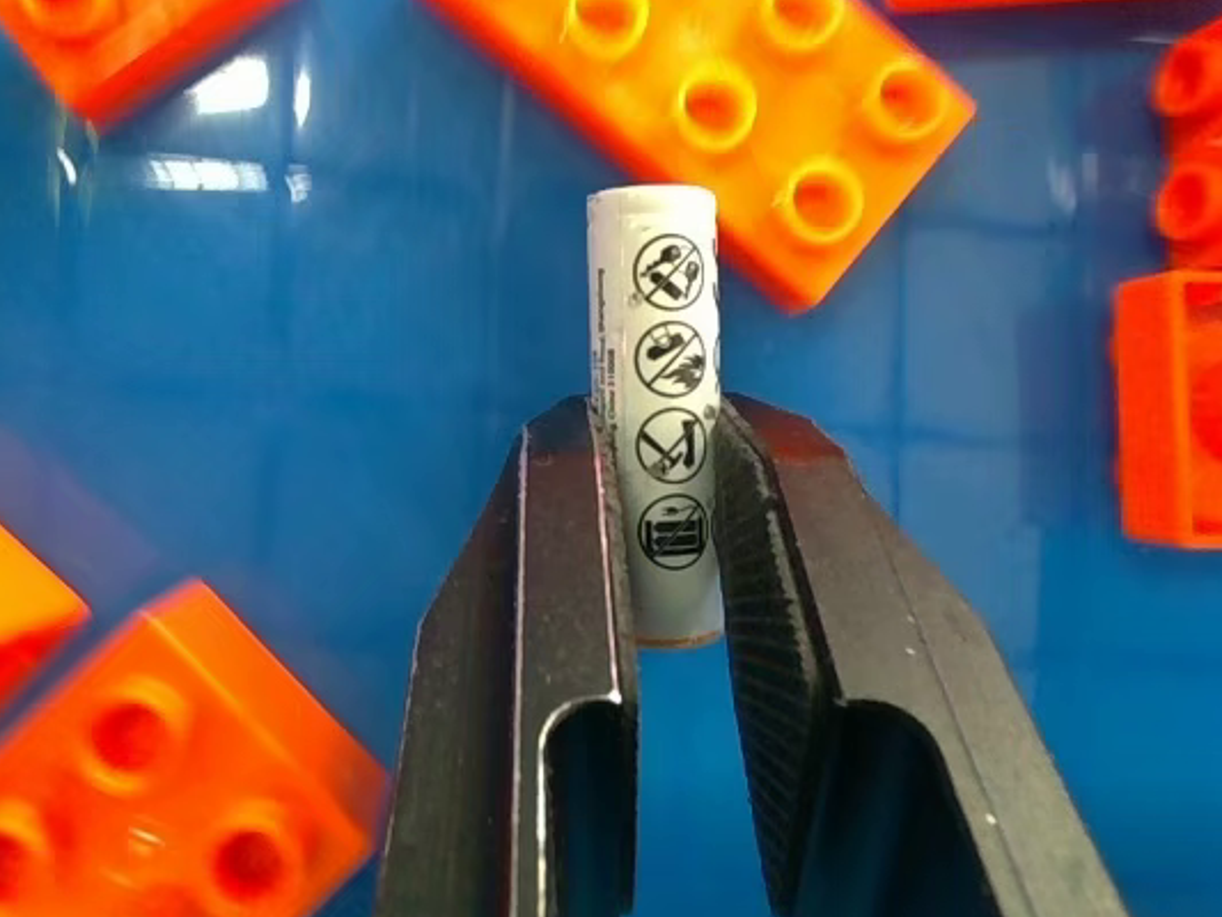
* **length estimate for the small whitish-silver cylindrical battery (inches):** 1.9
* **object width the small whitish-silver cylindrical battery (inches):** 0.5
